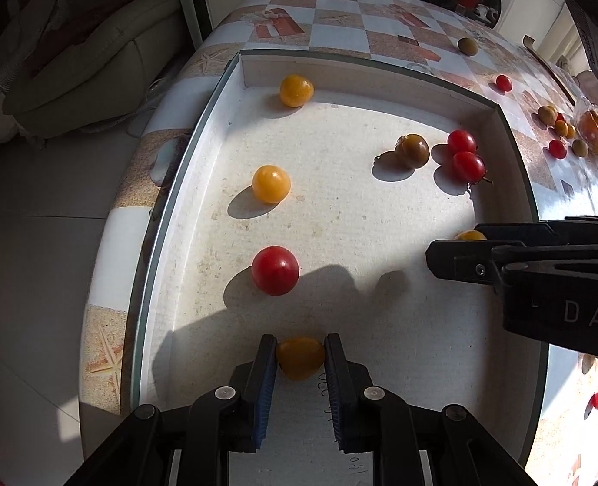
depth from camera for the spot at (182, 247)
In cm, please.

13.6 centimeters, roughly.

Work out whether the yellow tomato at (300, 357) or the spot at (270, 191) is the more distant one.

The spot at (270, 191) lies farther out.

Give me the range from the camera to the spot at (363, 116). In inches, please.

I'd say 7.0 inches.

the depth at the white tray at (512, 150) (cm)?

Roughly 14.1 centimeters.

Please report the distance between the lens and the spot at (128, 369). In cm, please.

I'd say 11.8 centimeters.

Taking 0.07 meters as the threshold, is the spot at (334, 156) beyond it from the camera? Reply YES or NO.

YES

